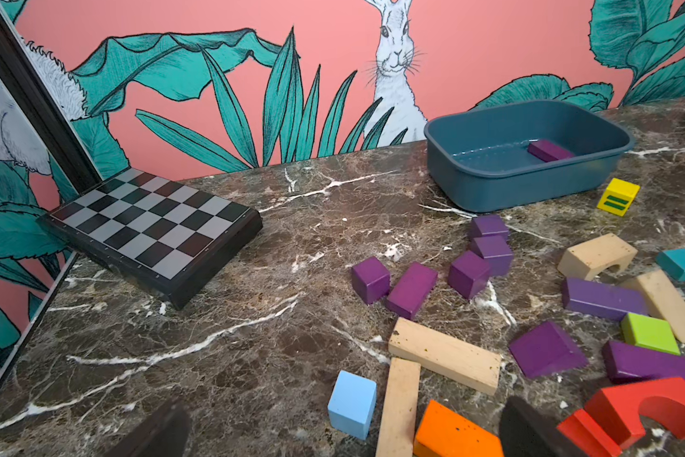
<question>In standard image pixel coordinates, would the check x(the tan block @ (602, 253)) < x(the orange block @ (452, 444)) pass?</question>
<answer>No</answer>
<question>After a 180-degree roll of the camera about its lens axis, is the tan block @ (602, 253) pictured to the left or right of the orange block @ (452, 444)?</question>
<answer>Left</answer>
